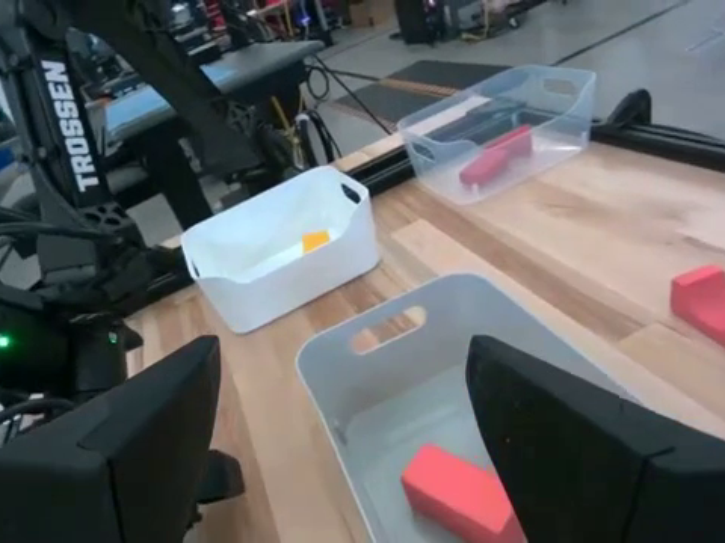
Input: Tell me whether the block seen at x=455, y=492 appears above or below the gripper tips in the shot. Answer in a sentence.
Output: In the shot, the block seen at x=455, y=492 is below the gripper tips.
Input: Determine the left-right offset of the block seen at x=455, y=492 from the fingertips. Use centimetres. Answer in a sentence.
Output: Compared with the fingertips, the block seen at x=455, y=492 sits off to the side by 7.3 cm right.
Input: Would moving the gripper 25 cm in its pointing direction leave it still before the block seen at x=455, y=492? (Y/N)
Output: N
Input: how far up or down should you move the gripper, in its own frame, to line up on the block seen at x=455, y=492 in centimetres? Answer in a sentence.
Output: To bring the jaws onto the block seen at x=455, y=492 vertically in the wrist view, the gripper should travel 14.6 cm down.
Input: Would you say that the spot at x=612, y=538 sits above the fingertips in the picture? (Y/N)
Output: N.
